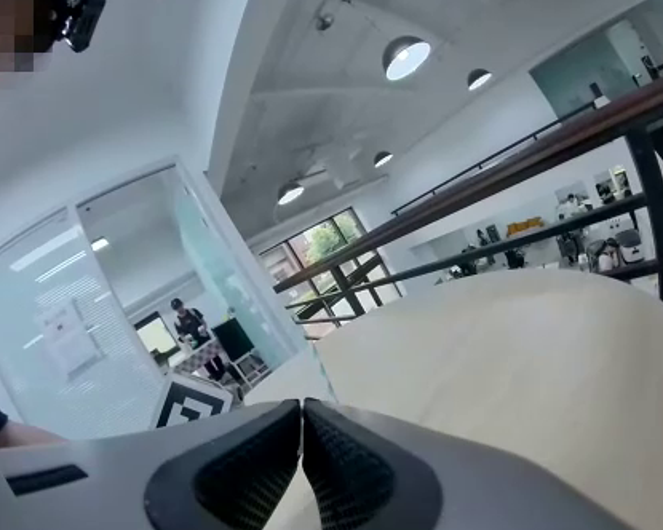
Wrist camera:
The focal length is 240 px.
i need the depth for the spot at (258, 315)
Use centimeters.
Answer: 196.7cm
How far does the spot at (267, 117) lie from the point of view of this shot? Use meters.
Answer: 3.521m
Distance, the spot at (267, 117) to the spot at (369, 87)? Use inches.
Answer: 90.3in
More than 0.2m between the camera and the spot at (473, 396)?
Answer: Yes
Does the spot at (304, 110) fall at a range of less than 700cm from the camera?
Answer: Yes
